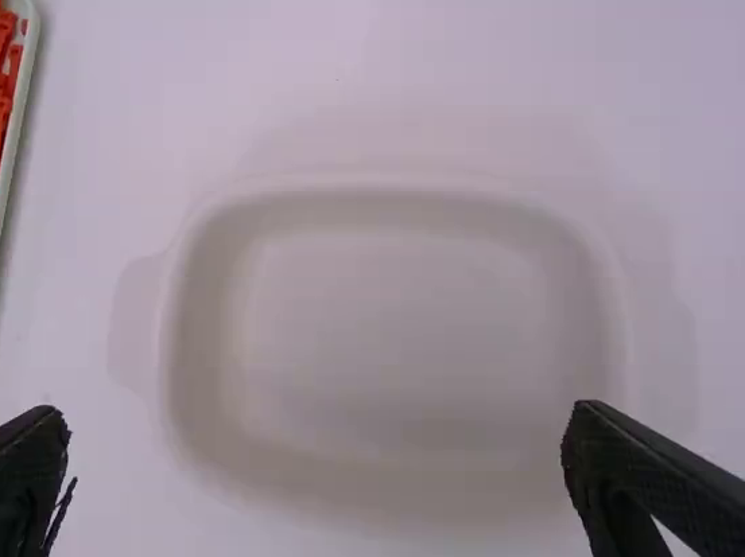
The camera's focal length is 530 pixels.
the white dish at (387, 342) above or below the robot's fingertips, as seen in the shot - Above
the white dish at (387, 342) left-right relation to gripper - Right
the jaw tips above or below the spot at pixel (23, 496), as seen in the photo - Above
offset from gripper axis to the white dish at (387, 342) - 1.3in to the right, then 3.2in down
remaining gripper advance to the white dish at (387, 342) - 5.4in
